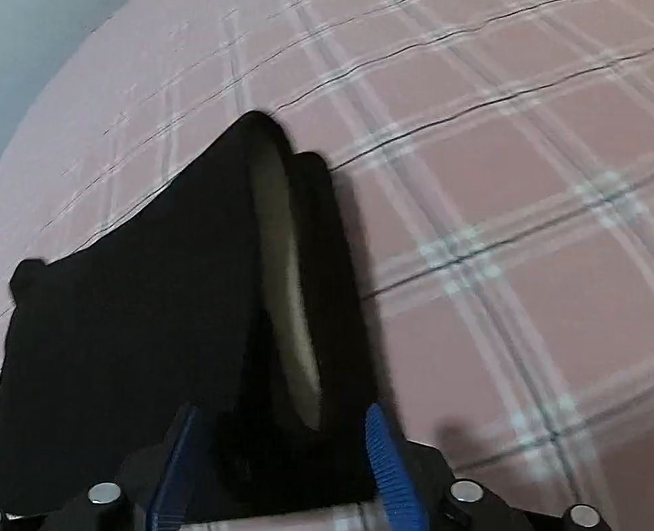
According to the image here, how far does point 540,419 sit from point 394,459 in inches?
2.54

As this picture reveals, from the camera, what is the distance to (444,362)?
147 mm

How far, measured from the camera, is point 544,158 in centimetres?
16.3

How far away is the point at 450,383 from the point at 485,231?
0.063 metres

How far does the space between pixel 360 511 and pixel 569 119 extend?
192mm

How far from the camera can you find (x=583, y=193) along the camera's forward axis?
14.8cm

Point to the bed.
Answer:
[584,195]

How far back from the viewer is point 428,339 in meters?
0.154

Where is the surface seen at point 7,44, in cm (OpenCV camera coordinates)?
(-168.2, -128.3, 155.1)

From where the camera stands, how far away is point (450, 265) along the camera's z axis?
0.537 ft

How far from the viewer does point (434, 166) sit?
18.8 centimetres

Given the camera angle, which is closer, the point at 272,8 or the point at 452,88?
the point at 452,88

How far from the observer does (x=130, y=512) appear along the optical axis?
2.62 inches

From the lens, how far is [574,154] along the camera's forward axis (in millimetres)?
157

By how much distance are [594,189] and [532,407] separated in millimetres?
92

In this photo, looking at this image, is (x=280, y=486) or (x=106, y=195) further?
(x=106, y=195)

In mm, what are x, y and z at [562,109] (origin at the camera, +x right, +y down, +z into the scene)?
(114, -76, 169)

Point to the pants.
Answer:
(161,329)

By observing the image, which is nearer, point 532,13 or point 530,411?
point 530,411
